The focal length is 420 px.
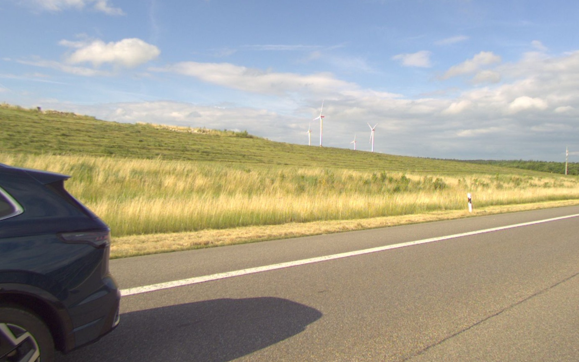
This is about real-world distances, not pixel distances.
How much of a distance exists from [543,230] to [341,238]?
6.47 m

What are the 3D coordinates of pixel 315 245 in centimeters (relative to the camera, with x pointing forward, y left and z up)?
(991, -61, -147)

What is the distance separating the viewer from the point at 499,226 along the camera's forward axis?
14272 mm

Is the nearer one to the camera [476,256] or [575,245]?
[476,256]

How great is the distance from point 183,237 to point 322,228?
424cm

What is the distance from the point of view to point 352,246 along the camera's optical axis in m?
9.72

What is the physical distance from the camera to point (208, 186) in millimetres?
26890

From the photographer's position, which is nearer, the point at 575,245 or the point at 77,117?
the point at 575,245

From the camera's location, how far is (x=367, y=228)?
13.9 meters

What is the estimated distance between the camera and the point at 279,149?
68.9 metres

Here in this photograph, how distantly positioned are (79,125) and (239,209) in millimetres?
50533

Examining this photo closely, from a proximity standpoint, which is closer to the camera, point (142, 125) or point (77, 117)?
point (77, 117)

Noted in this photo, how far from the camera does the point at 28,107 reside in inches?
2630

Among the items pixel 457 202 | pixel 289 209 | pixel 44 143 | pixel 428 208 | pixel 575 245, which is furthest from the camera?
pixel 44 143

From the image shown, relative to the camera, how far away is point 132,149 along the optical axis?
42227mm

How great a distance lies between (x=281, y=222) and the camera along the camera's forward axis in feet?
51.0

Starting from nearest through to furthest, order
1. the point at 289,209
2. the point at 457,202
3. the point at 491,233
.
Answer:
1. the point at 491,233
2. the point at 289,209
3. the point at 457,202

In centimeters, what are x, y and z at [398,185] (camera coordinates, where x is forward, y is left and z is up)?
(4026, -1047, -43)

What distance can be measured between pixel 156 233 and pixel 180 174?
18.9 m

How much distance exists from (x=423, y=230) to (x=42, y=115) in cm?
6621

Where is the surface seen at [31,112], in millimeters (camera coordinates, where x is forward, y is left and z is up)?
(66582, 42110, 10797)

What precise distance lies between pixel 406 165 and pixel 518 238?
2819 inches

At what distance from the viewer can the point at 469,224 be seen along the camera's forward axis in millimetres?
14905
